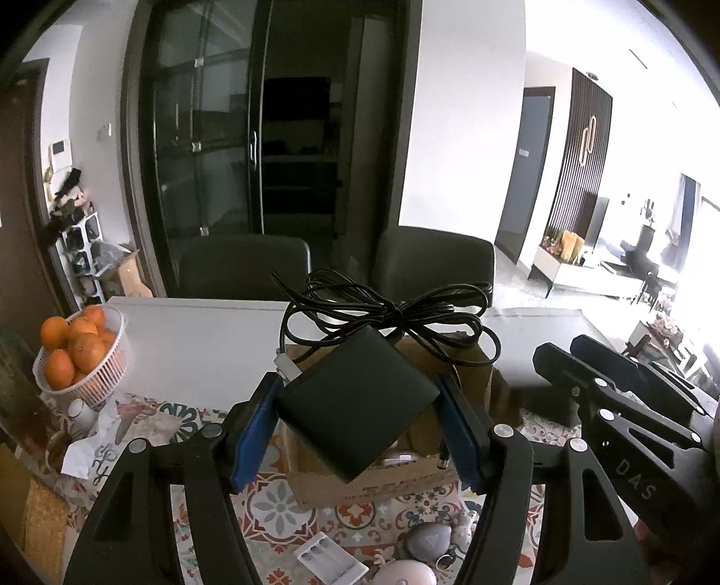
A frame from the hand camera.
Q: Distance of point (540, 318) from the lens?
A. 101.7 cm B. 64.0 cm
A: B
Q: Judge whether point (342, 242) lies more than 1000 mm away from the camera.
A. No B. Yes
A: B
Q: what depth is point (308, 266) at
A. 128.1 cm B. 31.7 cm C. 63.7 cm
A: C
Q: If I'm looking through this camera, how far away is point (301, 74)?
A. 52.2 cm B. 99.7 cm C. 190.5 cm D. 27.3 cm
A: C
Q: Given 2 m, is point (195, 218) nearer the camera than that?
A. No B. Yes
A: B
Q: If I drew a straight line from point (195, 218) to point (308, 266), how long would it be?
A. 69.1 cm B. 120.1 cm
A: B
